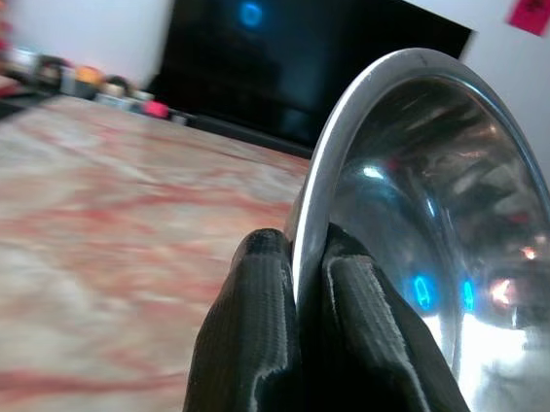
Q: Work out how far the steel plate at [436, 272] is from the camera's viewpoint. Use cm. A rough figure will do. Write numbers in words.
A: Eighteen centimetres
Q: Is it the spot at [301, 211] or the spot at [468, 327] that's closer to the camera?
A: The spot at [301, 211]
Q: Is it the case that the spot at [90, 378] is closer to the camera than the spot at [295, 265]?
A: No
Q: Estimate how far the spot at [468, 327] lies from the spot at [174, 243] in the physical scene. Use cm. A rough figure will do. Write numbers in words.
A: Thirty-three centimetres
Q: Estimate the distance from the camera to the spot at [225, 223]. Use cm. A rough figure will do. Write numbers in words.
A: Fifty-three centimetres
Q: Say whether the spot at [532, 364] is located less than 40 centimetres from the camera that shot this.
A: Yes
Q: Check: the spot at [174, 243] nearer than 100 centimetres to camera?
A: Yes
